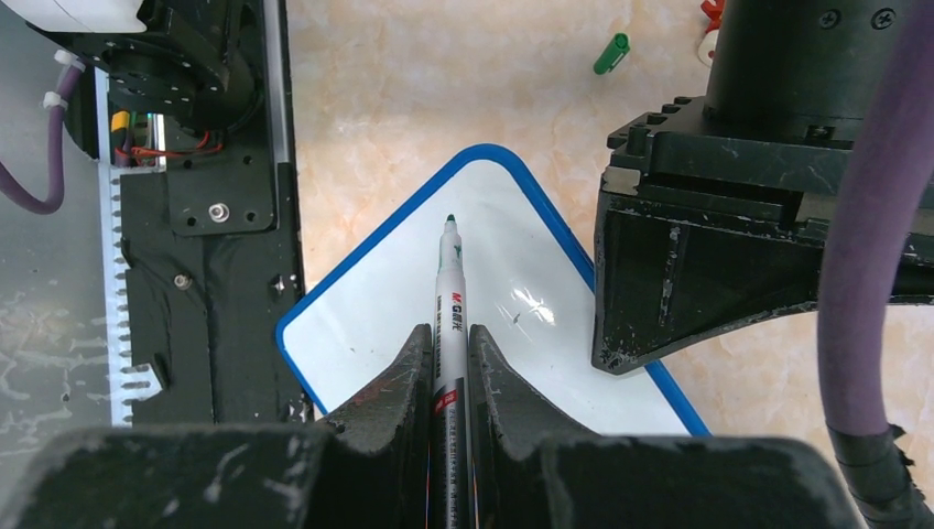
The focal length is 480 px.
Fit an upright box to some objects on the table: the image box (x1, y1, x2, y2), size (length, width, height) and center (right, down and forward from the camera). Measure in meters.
1. green marker cap: [594, 33, 630, 75], [0.014, 0.013, 0.039], [0.105, -0.151, 0.350] m

